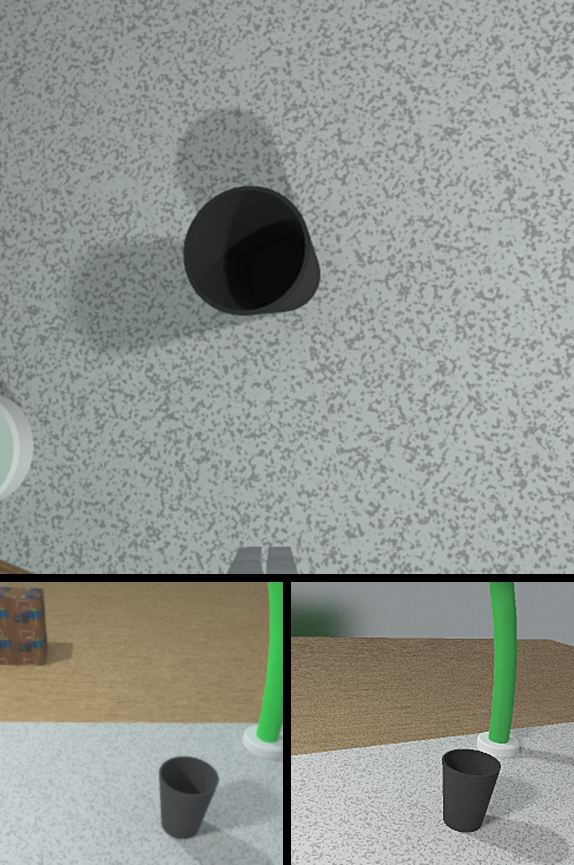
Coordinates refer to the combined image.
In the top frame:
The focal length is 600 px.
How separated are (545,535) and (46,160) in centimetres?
49.9

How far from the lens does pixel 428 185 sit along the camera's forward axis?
0.46 meters

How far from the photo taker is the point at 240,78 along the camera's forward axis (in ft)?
1.67

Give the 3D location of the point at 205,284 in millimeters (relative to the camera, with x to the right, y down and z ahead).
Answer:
(-54, -2, 397)

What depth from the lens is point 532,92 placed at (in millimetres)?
447

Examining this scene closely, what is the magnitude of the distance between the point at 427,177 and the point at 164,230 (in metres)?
0.22

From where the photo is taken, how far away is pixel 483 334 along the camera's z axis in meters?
0.43

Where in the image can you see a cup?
[251,254]

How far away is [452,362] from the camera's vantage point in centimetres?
43.4

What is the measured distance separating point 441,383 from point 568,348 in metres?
0.09

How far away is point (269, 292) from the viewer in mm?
471

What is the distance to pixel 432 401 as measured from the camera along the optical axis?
1.422 ft

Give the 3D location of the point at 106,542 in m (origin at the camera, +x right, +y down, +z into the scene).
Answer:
(-0.142, 0.200, 0.478)

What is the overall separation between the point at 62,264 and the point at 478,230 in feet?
1.13

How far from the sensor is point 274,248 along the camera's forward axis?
1.558 ft
